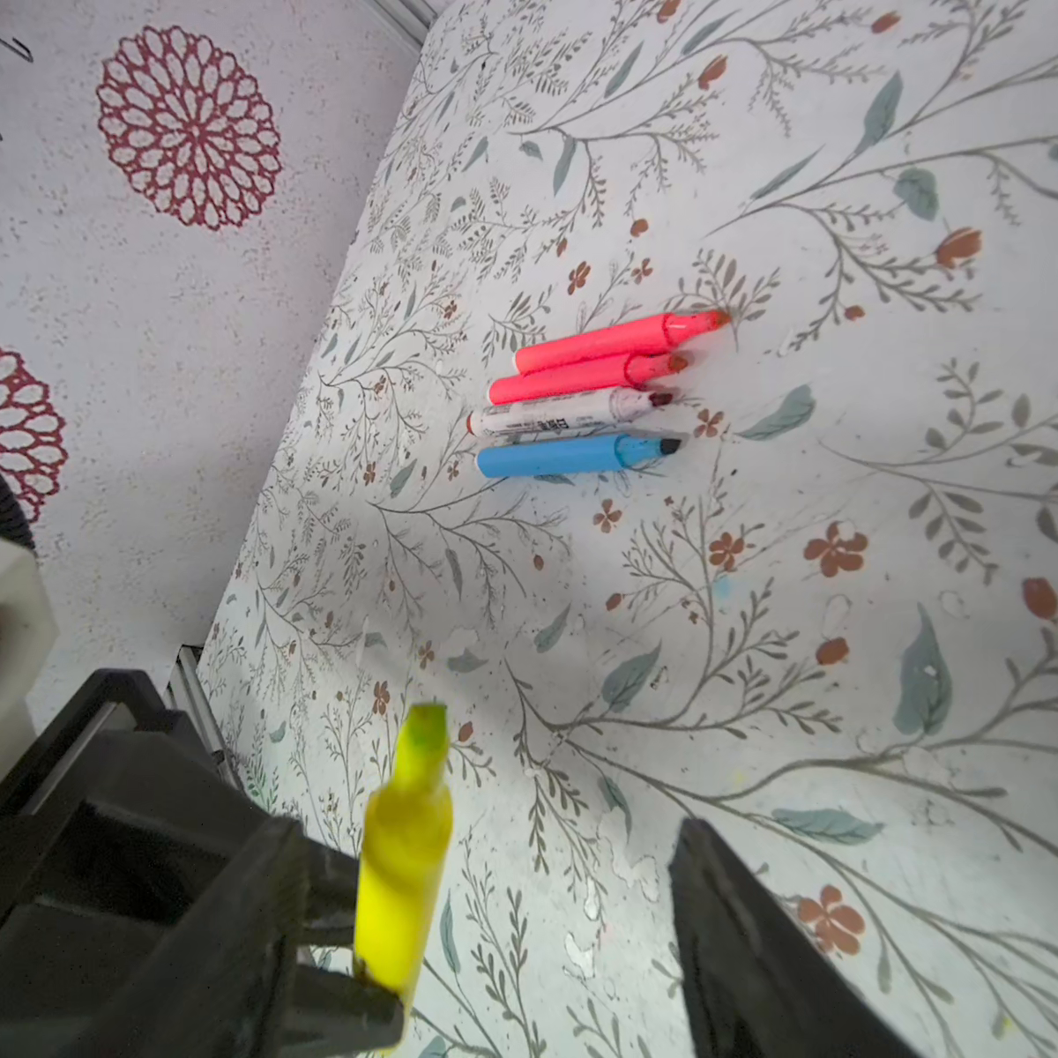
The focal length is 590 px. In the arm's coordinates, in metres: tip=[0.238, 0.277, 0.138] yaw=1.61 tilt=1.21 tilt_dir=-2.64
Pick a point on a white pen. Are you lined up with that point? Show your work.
White pen: pixel (554, 415)
Going straight down, the gripper lands at: (817, 862)
Gap right in the picture: about -0.064 m
Gap up in the picture: about 0.176 m
Picture right, in the arm's axes = (cos(yaw), sin(yaw)) = (cos(1.61), sin(1.61)) = (-0.039, 0.999)
Picture up, in the arm's axes = (-sin(yaw), cos(yaw)) = (-0.999, -0.039)
Move = gap right * picture right + gap up * picture up = -0.064 * (-0.039, 0.999) + 0.176 * (-0.999, -0.039) = (-0.173, -0.071) m
Goal = tip + move = (0.238, 0.277) + (-0.173, -0.071) = (0.065, 0.206) m
Distance to move = sqrt((-0.173)^2 + (-0.071)^2) = 0.187 m
Lined up (within 0.02 m)? 0.187 >= 0.02, so no
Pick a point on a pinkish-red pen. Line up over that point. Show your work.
Pinkish-red pen: pixel (618, 333)
Going straight down, the gripper lands at: (817, 862)
Gap right in the picture: about -0.023 m
Gap up in the picture: about 0.194 m
Picture right, in the arm's axes = (cos(yaw), sin(yaw)) = (cos(1.61), sin(1.61)) = (-0.039, 0.999)
Picture up, in the arm's axes = (-sin(yaw), cos(yaw)) = (-0.999, -0.039)
Move = gap right * picture right + gap up * picture up = -0.023 * (-0.039, 0.999) + 0.194 * (-0.999, -0.039) = (-0.193, -0.031) m
Goal = tip + move = (0.238, 0.277) + (-0.193, -0.031) = (0.045, 0.246) m
Distance to move = sqrt((-0.193)^2 + (-0.031)^2) = 0.195 m
Lined up before moving (within 0.02 m)? 0.195 >= 0.02, so no
